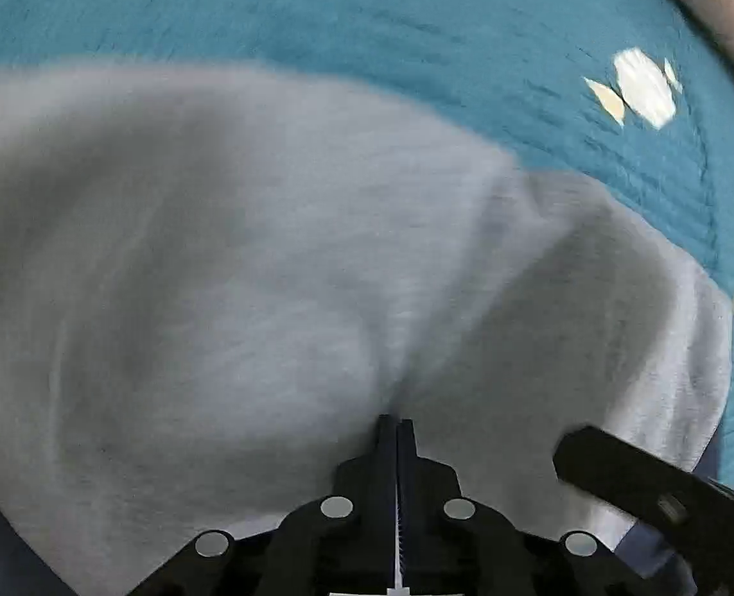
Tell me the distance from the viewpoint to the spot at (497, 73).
Approximately 16.8 centimeters
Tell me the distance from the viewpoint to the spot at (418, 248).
Approximately 15.1 centimeters
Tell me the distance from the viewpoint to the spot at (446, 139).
Approximately 15.8 centimeters
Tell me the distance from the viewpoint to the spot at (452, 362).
Approximately 15.1 centimeters
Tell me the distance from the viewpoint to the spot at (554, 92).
Approximately 17.9 centimeters
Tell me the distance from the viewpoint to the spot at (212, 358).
Approximately 12.9 centimeters
